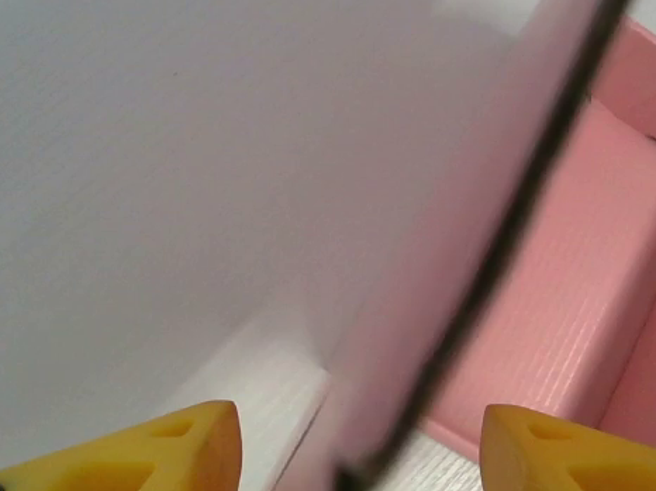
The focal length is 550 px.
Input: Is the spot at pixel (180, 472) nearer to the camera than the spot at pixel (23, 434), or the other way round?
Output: the spot at pixel (180, 472)
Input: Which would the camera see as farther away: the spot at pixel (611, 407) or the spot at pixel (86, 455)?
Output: the spot at pixel (611, 407)
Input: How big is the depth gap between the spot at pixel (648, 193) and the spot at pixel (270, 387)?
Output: 30 millimetres
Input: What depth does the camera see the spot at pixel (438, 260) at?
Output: 205 millimetres
